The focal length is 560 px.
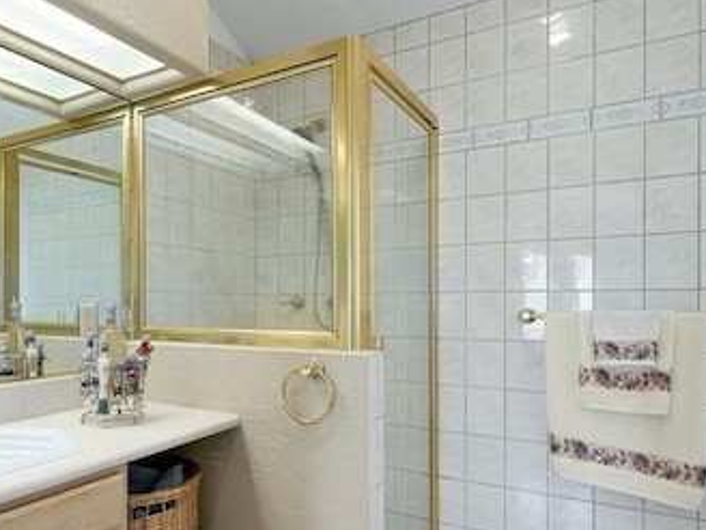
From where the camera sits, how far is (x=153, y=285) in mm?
2055

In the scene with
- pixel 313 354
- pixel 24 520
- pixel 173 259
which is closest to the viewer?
pixel 24 520

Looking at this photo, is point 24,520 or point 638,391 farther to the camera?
point 638,391

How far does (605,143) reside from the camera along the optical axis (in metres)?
2.42

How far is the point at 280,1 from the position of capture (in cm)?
261

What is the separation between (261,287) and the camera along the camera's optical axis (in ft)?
6.47

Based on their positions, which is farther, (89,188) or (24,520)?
(89,188)

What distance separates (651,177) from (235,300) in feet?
5.09

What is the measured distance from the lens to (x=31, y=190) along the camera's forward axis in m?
1.76

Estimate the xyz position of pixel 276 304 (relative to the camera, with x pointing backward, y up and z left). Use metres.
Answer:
(-1.90, -0.14, 0.28)

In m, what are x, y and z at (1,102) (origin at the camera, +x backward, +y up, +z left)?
(-1.65, 0.53, 1.14)

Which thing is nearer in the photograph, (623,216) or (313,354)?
(313,354)

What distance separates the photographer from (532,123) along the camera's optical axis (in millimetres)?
2517

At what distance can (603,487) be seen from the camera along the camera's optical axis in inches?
88.4

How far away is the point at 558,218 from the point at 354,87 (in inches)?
41.9

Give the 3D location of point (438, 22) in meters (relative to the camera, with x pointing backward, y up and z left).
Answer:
(-2.69, 1.03, -0.31)

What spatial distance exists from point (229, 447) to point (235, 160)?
106cm

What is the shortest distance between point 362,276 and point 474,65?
1.29 m

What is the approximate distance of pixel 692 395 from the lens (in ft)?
7.11

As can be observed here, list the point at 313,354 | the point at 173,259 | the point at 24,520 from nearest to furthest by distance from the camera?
the point at 24,520
the point at 313,354
the point at 173,259

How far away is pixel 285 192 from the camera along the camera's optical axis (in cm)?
205

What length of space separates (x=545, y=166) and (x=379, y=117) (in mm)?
774

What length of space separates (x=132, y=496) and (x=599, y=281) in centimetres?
186
